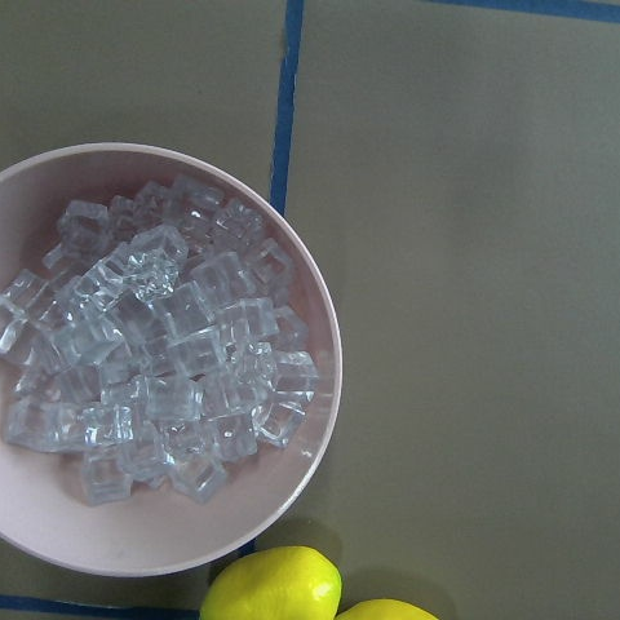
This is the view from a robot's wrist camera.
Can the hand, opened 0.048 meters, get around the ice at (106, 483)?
yep
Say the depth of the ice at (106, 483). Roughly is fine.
0.33 meters
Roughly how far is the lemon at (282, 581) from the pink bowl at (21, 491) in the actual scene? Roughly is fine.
0.15 meters
